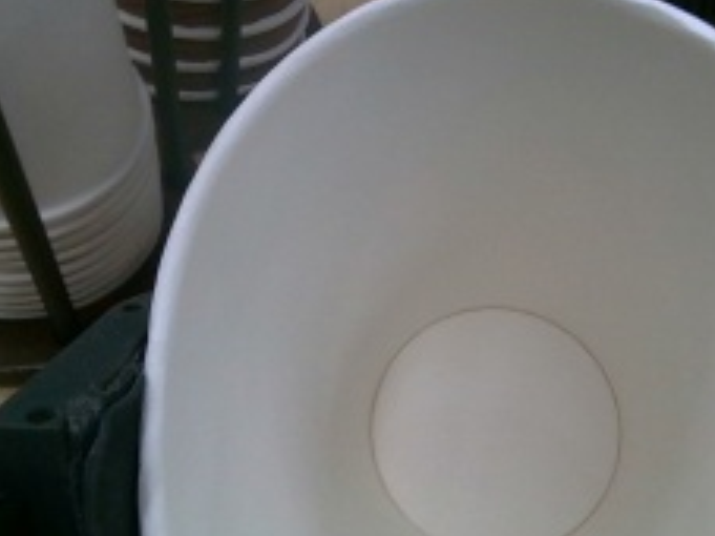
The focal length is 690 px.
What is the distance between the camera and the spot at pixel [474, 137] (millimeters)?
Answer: Roughly 95mm
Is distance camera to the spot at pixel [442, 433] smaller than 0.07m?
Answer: No
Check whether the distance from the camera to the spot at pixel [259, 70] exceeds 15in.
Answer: No
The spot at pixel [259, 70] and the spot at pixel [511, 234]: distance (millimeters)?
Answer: Roughly 166mm
